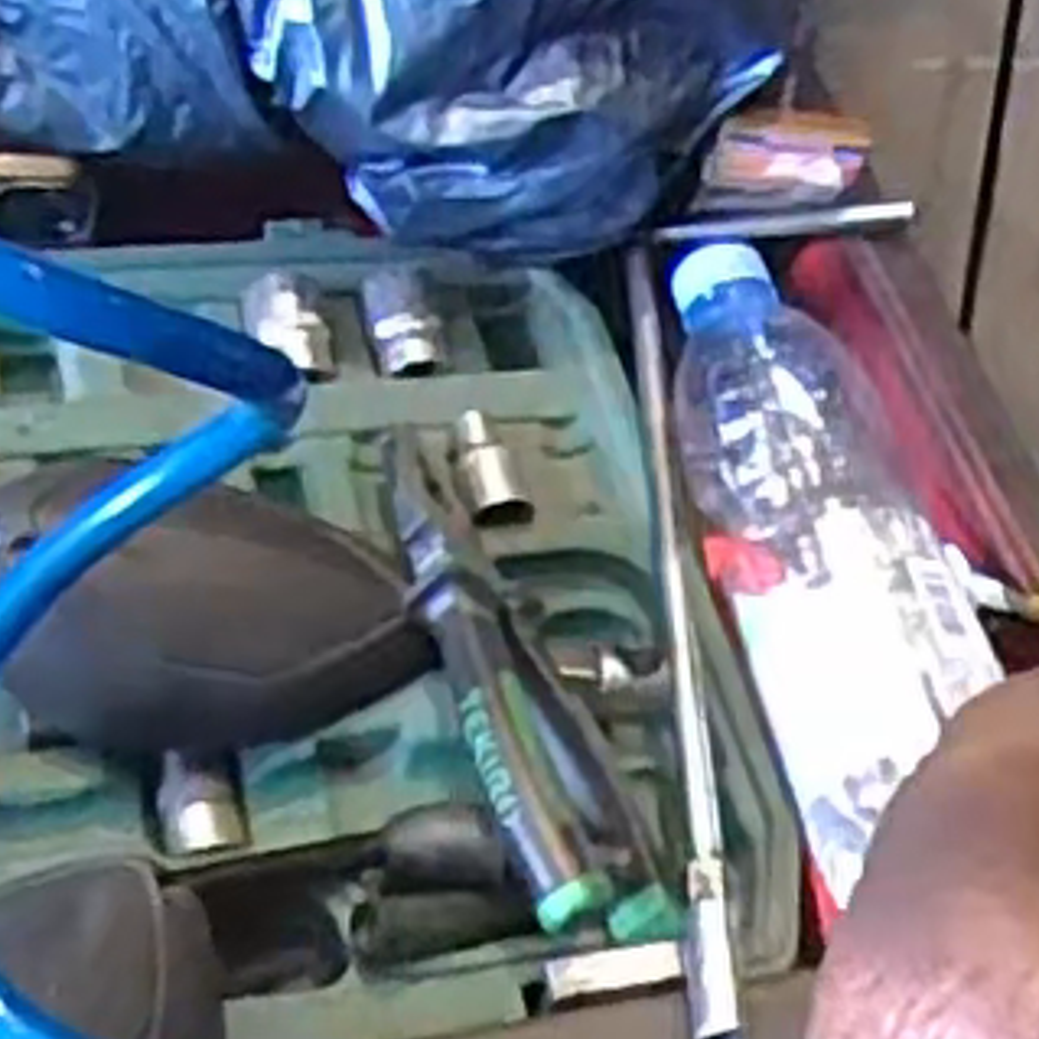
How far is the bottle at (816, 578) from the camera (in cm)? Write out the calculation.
Edges: (686, 253), (878, 822)
Actual span: about 18.3 cm
Apparent span = sqrt((878 - 686)^2 + (822 - 253)^2) = 601 px
Focal length: about 1850 px
Distance = focal length * actual span / apparent span = 1850 * 18.3 / 601 = 56.3 cm
